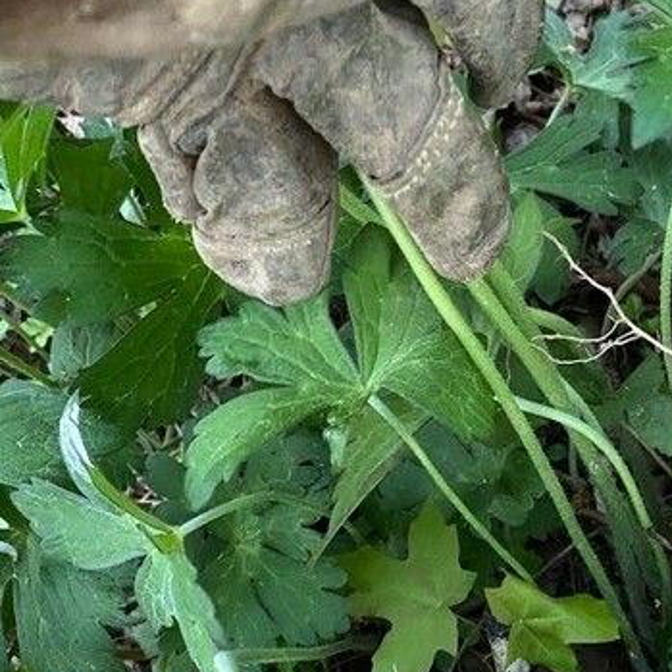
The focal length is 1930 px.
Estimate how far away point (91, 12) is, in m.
0.28
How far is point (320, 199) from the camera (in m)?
0.39
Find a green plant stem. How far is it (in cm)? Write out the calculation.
Location: (507, 409)
Opposite edges: (364, 181), (642, 659)
Size in pixels = √((642 - 364)² + (659 - 181)²) = 553 px
Real size ≈ 12.7 cm
Distance = focal length × real size / size in pixels = 1930 × 12.7 / 553 = 44.3 cm
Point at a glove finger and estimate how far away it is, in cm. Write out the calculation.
Location: (399, 128)
Opposite edges: (314, 24), (499, 251)
Size in pixels = √((499 - 314)² + (251 - 24)²) = 293 px
Real size ≈ 5.6 cm
Distance = focal length × real size / size in pixels = 1930 × 5.6 / 293 = 36.9 cm
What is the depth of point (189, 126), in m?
0.36
